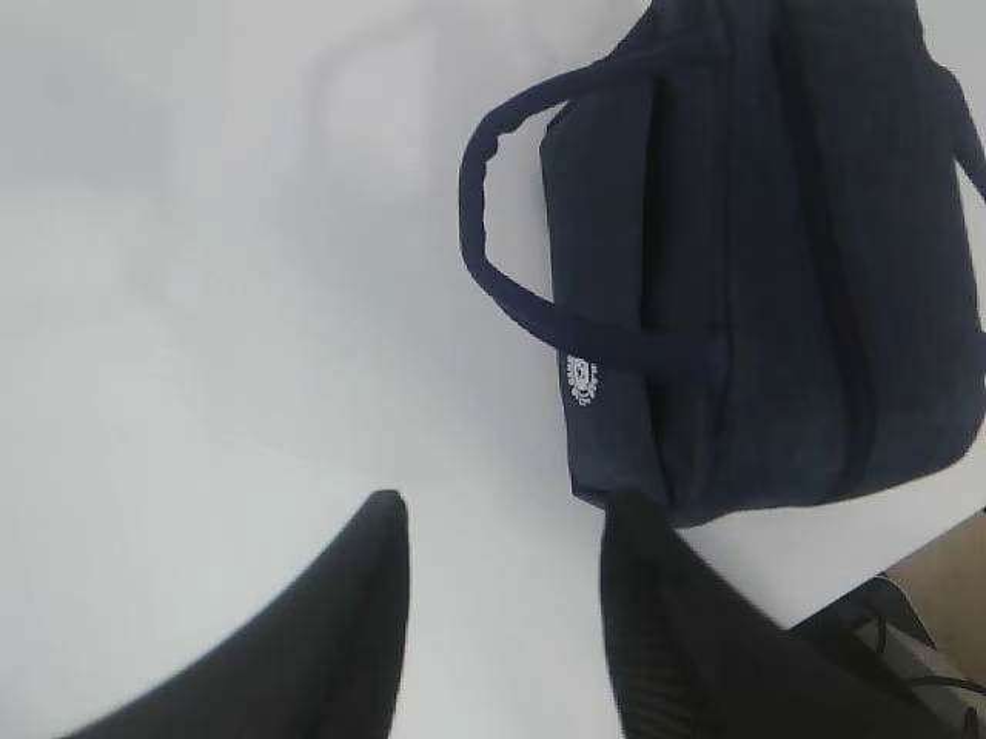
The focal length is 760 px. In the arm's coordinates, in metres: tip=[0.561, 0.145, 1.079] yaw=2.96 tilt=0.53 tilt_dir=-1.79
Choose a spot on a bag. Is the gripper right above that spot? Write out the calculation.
Bag: pixel (755, 222)
Spot straight below the gripper: (487, 493)
Gap right in the image ≈ 0.093 m
Gap up in the image ≈ 0.103 m
Image right, in the arm's axes = (cos(yaw), sin(yaw)) = (cos(2.96), sin(2.96)) = (-0.984, 0.181)
Image up, in the arm's axes = (-sin(yaw), cos(yaw)) = (-0.181, -0.984)
Move = gap right × image right + gap up × image up = 0.093 × (-0.984, 0.181) + 0.103 × (-0.181, -0.984) = (-0.110, -0.085) m
Goal = tip + move = (0.561, 0.145) + (-0.110, -0.085) = (0.451, 0.060) m
Length of the move = √((-0.110)² + (-0.085)²) = 0.139 m
Lined up (within 0.02 m)? 0.139 ≥ 0.02, so no
